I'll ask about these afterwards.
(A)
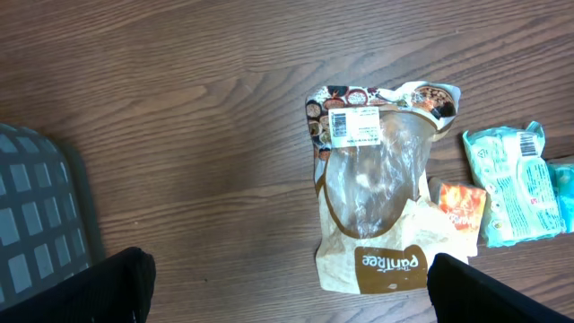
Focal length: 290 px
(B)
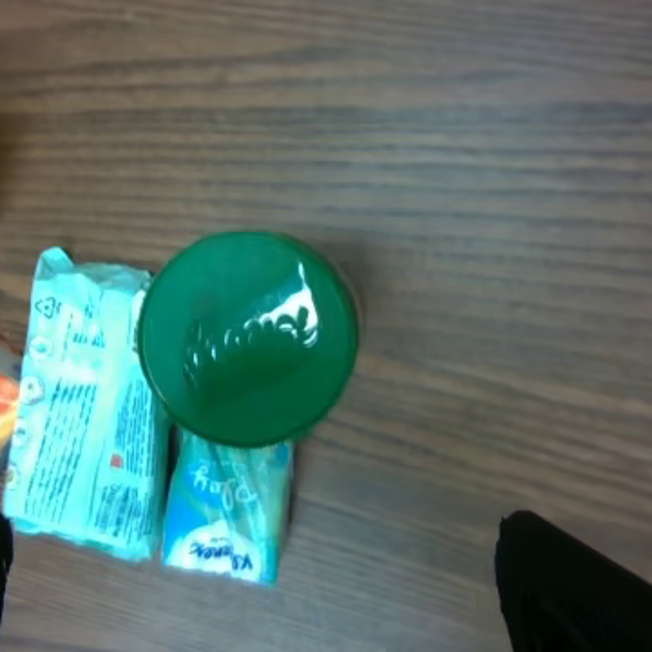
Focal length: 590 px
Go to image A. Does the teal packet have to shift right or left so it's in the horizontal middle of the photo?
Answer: left
